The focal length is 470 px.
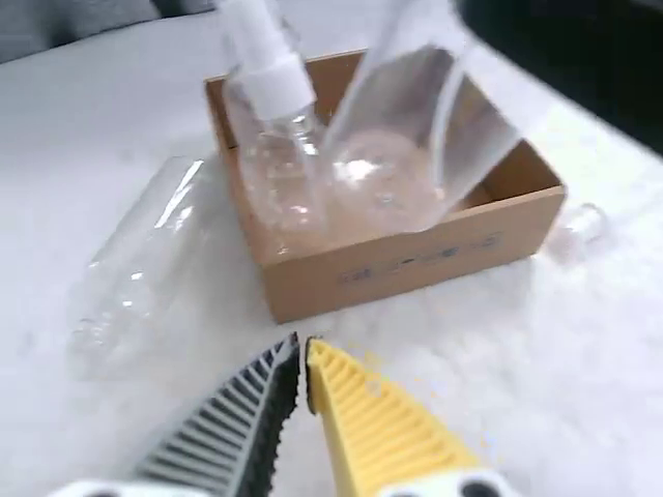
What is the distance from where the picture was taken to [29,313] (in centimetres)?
24.9

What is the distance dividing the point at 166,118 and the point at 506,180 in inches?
9.50

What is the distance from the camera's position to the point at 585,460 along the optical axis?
8.10 inches

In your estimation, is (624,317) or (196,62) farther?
(196,62)

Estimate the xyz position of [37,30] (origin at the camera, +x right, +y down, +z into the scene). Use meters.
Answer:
(-0.238, -0.176, 0.375)

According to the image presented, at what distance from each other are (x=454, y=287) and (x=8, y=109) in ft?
1.127

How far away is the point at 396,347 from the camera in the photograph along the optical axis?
23.8cm

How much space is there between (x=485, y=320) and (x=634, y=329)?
75 millimetres

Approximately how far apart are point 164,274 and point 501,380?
188 millimetres

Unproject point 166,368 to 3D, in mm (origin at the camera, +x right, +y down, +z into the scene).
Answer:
(-82, 59, 231)

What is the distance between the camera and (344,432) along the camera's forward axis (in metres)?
0.092

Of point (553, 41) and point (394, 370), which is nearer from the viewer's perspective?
point (553, 41)

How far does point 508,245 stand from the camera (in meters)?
0.249

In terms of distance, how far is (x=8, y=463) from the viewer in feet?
0.666

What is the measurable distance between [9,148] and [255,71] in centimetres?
25.5

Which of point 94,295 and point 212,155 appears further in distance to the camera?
point 212,155

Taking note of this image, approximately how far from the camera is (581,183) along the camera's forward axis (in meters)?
0.305

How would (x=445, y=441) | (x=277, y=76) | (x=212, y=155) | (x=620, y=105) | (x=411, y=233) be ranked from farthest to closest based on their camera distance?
(x=212, y=155) → (x=411, y=233) → (x=277, y=76) → (x=445, y=441) → (x=620, y=105)

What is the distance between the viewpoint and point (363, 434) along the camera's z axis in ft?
0.298

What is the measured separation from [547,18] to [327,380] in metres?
0.081

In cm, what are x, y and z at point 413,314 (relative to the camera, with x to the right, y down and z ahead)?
(4.3, 3.5, 25.0)

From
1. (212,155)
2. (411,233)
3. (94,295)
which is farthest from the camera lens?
(212,155)

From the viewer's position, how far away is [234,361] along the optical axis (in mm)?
233
